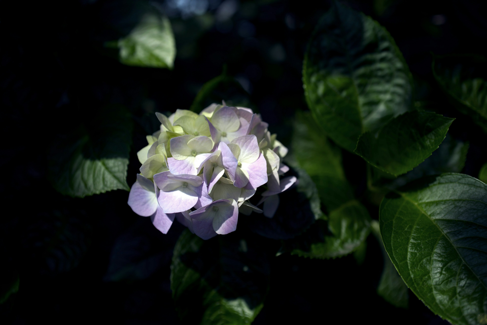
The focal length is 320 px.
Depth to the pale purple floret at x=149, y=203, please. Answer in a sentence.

It's 20.7 centimetres away.

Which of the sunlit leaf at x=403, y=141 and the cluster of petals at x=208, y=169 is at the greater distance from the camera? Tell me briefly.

The sunlit leaf, I'd say.

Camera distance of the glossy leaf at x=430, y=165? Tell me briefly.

27.5 centimetres.

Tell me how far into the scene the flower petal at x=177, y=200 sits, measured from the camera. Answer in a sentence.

It's roughly 19.1 centimetres from the lens.

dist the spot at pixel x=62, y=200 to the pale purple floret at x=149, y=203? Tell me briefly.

11.3 centimetres or so.

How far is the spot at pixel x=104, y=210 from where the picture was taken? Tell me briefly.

Looks like 30.7 centimetres.

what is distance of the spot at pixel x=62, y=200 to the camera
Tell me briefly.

Roughly 27.2 centimetres.

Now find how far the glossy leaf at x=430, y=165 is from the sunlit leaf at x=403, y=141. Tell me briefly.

Best guess: 6.3 centimetres.

